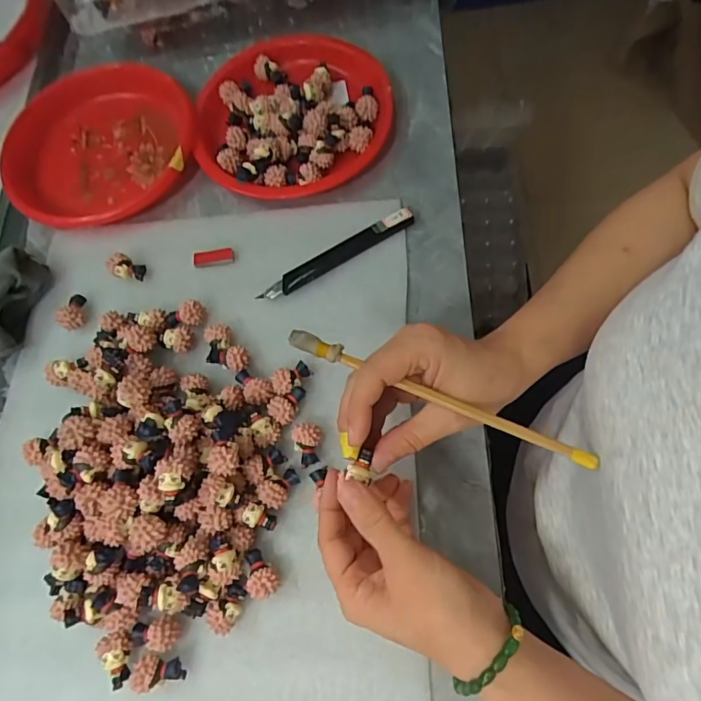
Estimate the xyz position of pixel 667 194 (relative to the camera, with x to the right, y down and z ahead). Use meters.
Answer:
(0.215, -0.106, 0.329)

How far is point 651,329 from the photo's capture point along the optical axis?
0.23 meters

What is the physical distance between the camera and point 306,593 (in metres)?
0.31

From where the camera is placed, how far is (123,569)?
317mm

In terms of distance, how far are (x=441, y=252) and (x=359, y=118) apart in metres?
0.15

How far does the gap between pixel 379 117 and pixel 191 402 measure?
29.8cm

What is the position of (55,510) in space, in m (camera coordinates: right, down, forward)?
(-0.185, 0.101, 0.308)

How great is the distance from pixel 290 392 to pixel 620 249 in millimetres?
244

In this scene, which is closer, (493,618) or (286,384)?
(493,618)

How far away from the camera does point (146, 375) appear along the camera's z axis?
1.187 feet

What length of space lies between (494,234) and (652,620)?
902 mm

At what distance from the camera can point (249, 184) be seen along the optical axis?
42.1 centimetres

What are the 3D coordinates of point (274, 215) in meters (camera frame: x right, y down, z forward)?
(-0.066, -0.116, 0.426)

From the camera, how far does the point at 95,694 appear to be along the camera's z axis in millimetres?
310

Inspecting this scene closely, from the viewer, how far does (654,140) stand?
1342 millimetres

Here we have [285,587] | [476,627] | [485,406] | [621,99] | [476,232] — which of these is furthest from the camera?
[621,99]

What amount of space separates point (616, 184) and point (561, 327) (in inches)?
52.07

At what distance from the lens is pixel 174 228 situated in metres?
0.44

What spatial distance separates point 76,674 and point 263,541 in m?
0.15

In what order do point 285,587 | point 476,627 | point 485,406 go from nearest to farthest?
point 476,627
point 485,406
point 285,587

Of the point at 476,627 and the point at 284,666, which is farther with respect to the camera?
the point at 284,666

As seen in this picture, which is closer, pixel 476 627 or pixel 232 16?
pixel 476 627

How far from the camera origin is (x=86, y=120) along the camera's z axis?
0.49 m
